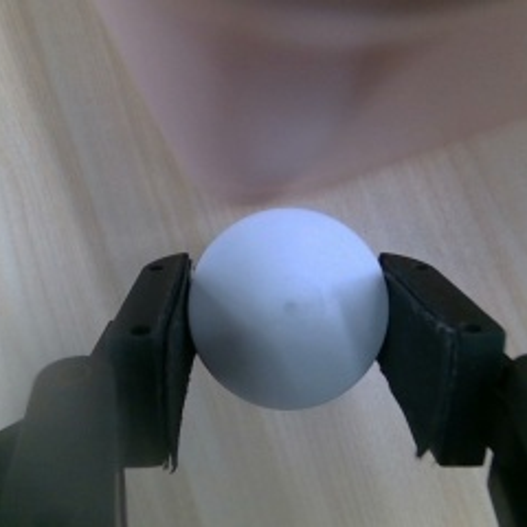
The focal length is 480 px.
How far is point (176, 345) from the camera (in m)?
0.084
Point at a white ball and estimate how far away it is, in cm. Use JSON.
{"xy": [288, 288], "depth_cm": 9.0}
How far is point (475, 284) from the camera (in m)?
0.151
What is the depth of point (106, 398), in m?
0.065
